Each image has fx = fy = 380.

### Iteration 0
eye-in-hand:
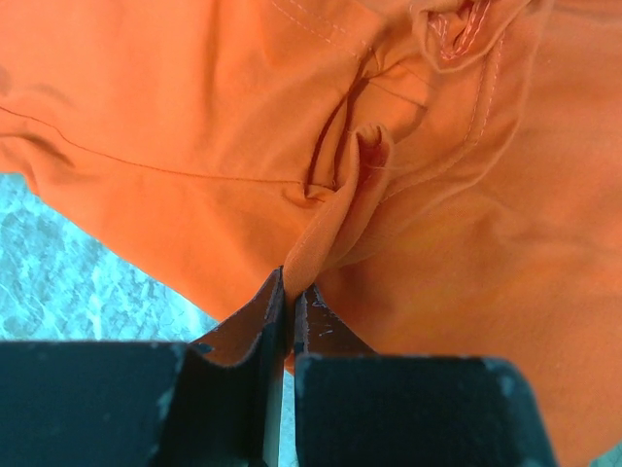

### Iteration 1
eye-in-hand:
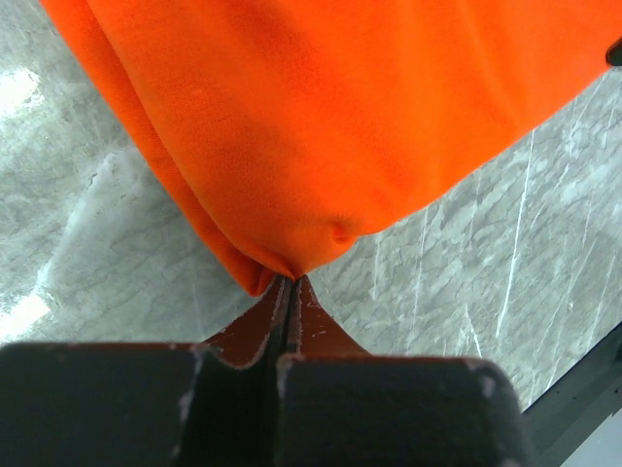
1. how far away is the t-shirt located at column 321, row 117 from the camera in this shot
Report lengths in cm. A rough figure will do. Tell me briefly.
Around 14 centimeters.
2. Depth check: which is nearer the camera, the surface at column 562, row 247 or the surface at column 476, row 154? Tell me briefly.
The surface at column 476, row 154 is nearer.
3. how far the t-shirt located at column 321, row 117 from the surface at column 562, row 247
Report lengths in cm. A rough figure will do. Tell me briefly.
~22 centimeters
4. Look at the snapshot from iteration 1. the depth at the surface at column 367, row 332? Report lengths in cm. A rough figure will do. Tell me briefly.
20 centimeters, roughly.
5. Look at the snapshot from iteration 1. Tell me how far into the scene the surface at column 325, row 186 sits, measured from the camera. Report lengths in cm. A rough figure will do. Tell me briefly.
Roughly 14 centimeters from the viewpoint.
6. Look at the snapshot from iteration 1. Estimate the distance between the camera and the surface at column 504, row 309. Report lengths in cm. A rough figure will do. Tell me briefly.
25 centimeters.
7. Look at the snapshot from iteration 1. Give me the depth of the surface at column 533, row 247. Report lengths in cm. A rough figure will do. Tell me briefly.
It's 24 centimeters away.
